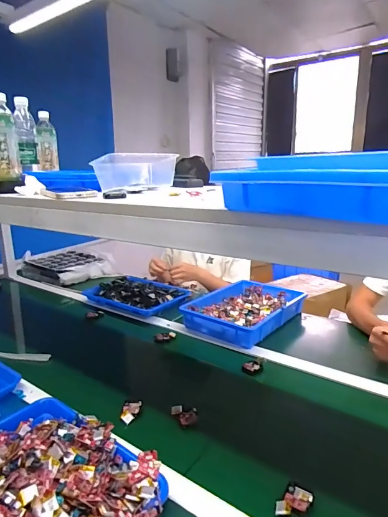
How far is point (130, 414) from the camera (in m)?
0.697
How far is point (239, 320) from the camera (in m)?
1.099
